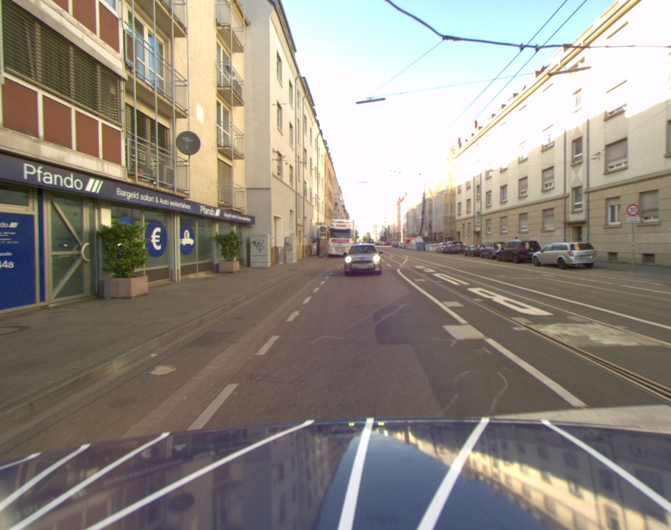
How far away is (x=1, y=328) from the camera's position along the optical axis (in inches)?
269

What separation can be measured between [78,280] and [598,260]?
70.2ft

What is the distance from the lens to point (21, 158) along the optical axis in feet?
21.1

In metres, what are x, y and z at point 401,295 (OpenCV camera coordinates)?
(2.09, 0.93, 10.27)

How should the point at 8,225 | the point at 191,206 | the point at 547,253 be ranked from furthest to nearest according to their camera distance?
1. the point at 547,253
2. the point at 191,206
3. the point at 8,225

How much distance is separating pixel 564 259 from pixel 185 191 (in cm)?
1855

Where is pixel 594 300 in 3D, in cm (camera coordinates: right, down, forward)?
(688, 94, 834)

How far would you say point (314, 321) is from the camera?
7531 mm

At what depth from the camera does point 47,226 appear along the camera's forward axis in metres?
7.84

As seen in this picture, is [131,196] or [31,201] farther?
[131,196]

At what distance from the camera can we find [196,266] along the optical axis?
1437 cm

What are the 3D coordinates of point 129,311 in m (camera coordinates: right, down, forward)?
(-4.59, 1.02, 8.37)

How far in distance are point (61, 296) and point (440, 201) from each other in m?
51.7

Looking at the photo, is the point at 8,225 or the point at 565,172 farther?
the point at 565,172

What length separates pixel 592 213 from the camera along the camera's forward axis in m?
20.0

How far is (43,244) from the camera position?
7721 mm

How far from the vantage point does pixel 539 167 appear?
26.2 m

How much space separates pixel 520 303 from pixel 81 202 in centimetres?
1094

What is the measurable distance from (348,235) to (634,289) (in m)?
25.0

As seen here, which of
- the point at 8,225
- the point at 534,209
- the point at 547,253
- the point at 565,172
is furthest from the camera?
the point at 534,209

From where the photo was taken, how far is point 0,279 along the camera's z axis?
22.7ft

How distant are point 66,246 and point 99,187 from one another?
4.85 ft

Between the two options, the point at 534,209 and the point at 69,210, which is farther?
the point at 534,209
